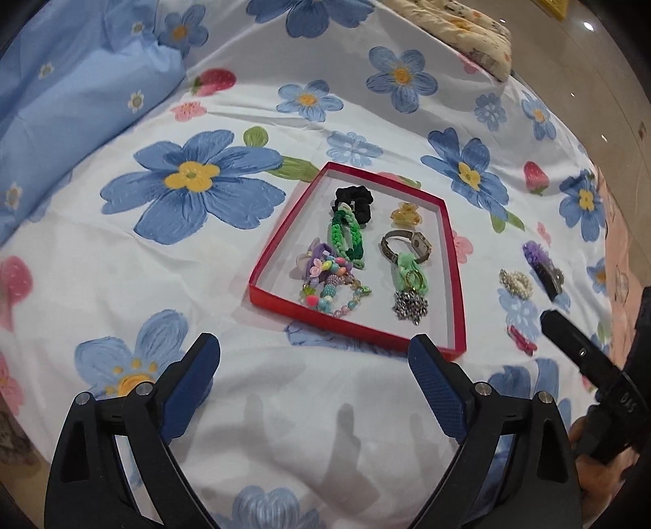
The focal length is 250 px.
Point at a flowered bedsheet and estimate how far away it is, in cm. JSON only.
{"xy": [315, 428], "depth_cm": 13.5}
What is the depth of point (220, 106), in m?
0.442
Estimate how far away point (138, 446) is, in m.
0.042
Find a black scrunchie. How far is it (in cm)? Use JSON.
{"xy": [358, 197], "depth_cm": 35.7}
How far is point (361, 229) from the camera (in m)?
0.332
